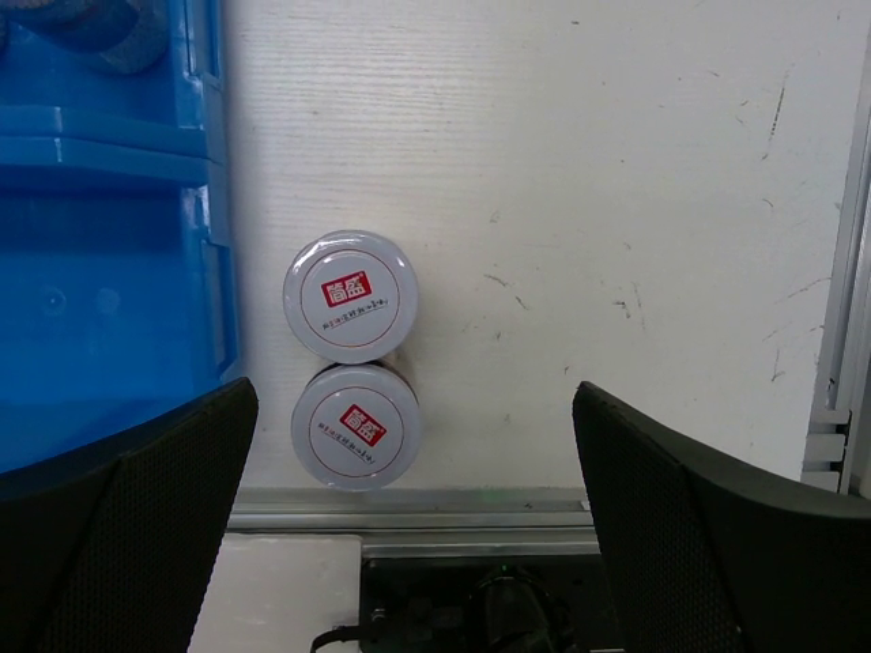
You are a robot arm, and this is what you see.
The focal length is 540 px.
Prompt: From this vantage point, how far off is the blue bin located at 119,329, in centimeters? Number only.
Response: 32.3

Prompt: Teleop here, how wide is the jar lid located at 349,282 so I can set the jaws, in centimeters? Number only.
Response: 6.0

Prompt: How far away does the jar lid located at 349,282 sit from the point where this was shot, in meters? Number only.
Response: 0.239

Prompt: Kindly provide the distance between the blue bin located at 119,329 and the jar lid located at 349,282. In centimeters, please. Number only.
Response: 17.7

